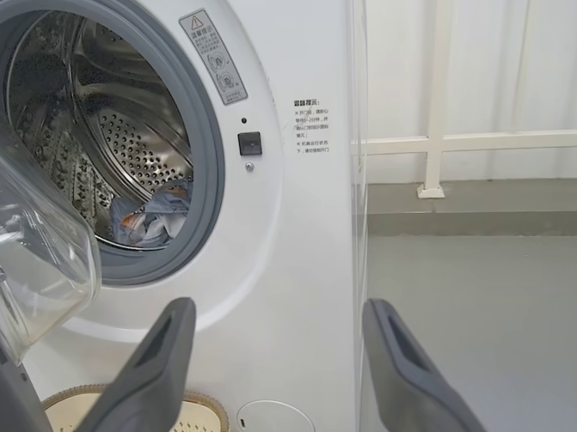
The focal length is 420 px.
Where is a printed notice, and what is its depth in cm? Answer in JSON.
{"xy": [199, 27], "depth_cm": 35.1}
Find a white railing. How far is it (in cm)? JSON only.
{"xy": [435, 142], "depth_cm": 100.6}
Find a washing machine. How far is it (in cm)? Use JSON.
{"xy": [160, 51], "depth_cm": 36.5}
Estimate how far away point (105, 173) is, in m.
0.759
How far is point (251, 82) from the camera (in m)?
0.364
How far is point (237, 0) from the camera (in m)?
0.323
